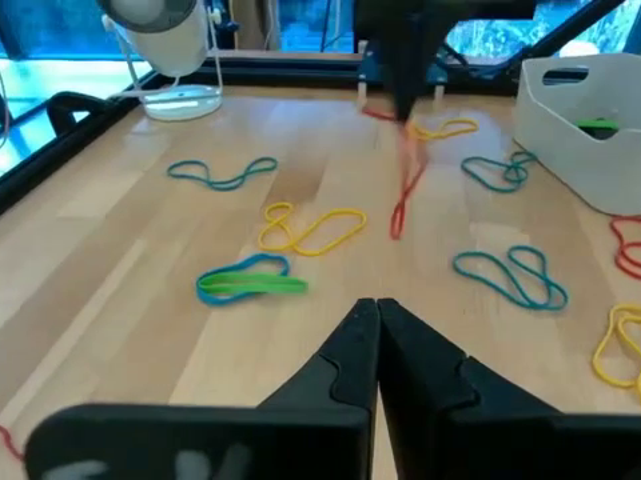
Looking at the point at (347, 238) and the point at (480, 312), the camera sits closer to the point at (480, 312).
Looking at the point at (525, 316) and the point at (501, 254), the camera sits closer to the point at (525, 316).
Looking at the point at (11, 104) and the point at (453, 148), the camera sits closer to the point at (453, 148).
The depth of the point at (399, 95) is 11 inches.
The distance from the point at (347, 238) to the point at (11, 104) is 141 inches.
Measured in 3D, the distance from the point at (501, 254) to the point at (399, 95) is 6 inches.
